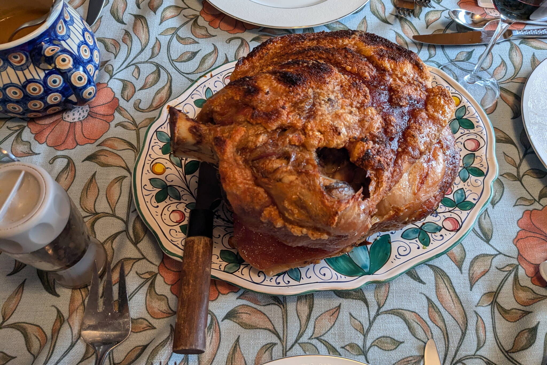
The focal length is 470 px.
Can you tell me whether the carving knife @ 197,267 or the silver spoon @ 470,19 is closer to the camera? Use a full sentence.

In the depth comparison of the carving knife @ 197,267 and the silver spoon @ 470,19, the closer one is the carving knife.

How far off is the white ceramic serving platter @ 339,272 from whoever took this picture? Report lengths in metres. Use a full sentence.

Relative to the camera, the white ceramic serving platter @ 339,272 sits at a depth of 0.498 metres.

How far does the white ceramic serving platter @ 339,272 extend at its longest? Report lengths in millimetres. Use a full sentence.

A ruler laid along the white ceramic serving platter @ 339,272 would read about 391 millimetres.

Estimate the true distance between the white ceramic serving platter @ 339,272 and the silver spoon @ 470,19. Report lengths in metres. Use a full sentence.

Measured point to point, the white ceramic serving platter @ 339,272 and the silver spoon @ 470,19 are 0.472 metres apart.

